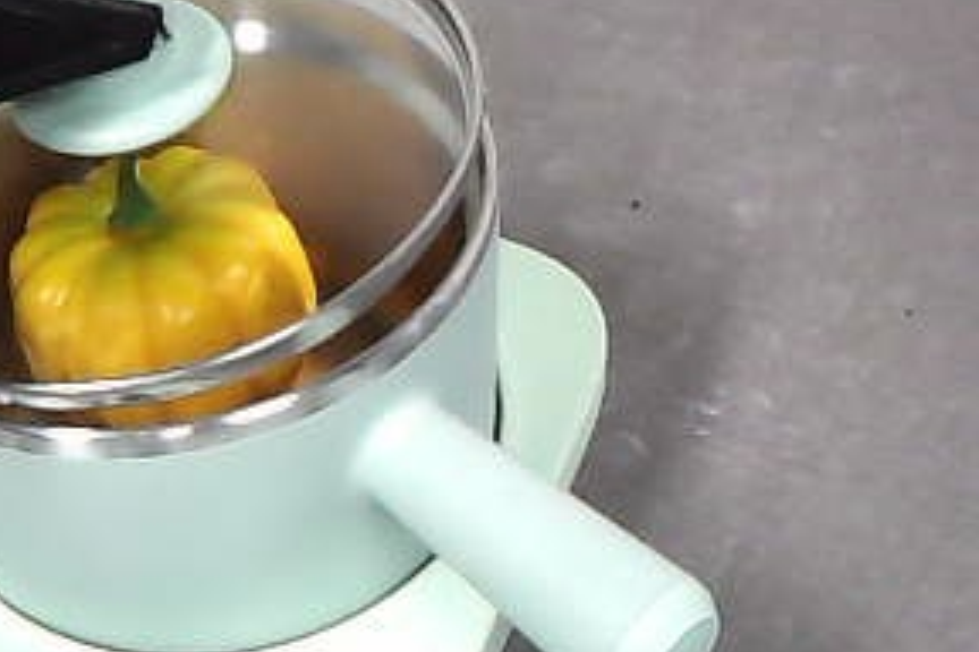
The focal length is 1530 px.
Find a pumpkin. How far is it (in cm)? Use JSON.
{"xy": [158, 266], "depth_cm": 38.4}
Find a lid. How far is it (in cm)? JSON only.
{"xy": [365, 39], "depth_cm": 38.0}
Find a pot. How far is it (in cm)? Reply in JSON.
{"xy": [212, 534], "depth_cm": 33.5}
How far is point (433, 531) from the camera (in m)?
0.328
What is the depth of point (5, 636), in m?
0.380
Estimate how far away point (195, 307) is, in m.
0.383
